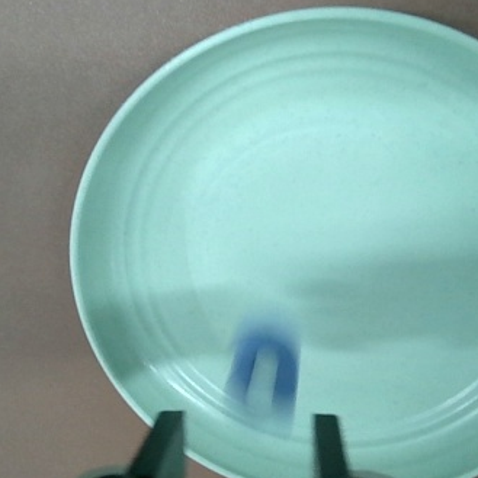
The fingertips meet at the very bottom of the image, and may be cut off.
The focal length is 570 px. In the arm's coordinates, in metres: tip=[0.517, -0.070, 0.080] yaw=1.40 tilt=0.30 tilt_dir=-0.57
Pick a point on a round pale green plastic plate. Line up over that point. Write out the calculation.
Round pale green plastic plate: at (346, 173)
Going straight down, the gripper lands at: (279, 327)
Gap right in the picture ≈ 0.027 m
Gap up in the picture ≈ 0.068 m
Picture right, in the arm's axes = (cos(yaw), sin(yaw)) = (cos(1.40), sin(1.40)) = (0.170, 0.985)
Picture up, in the arm's axes = (-sin(yaw), cos(yaw)) = (-0.985, 0.170)
Move = gap right * picture right + gap up * picture up = 0.027 * (0.170, 0.985) + 0.068 * (-0.985, 0.170) = (-0.062, 0.038) m
Goal = tip + move = (0.517, -0.070) + (-0.062, 0.038) = (0.455, -0.032) m
Length of the move = sqrt((-0.062)^2 + 0.038^2) = 0.073 m
Lined up before moving (within 0.02 m)? 0.073 >= 0.02, so no
